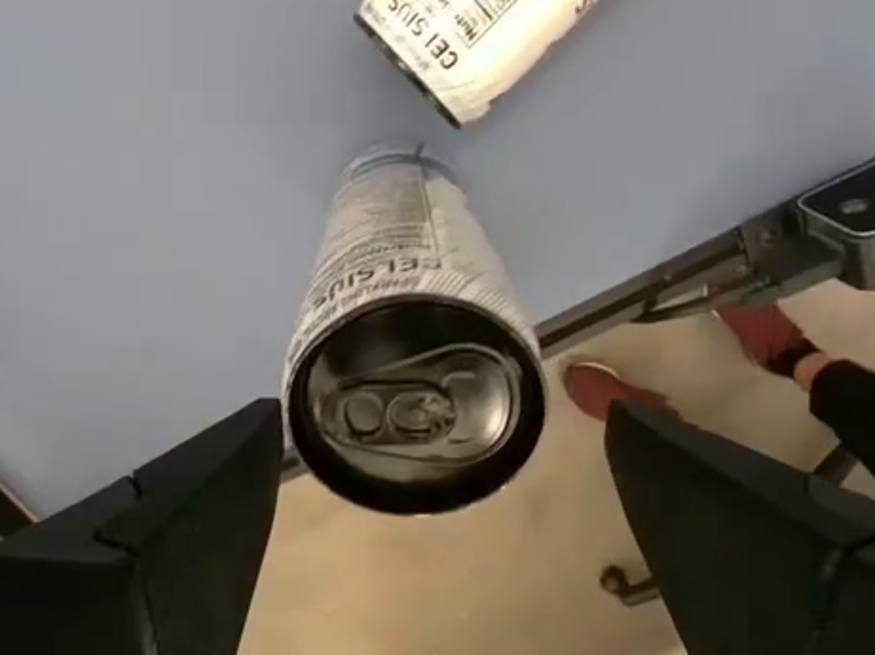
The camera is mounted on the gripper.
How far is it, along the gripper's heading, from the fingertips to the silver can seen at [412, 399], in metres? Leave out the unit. 0.013
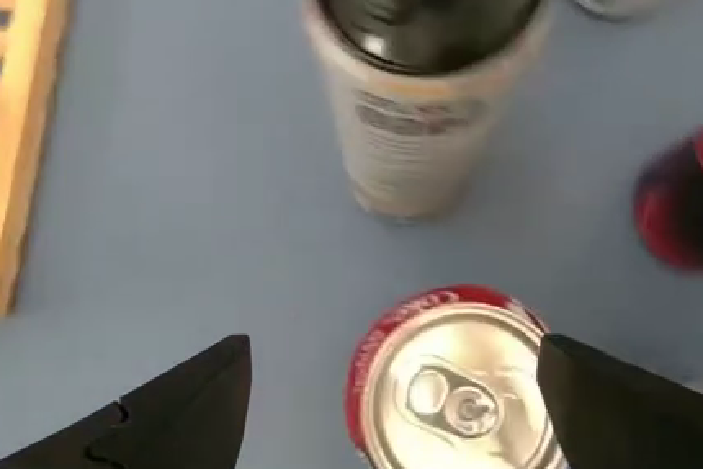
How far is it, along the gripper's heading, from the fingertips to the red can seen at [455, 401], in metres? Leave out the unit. 0.013
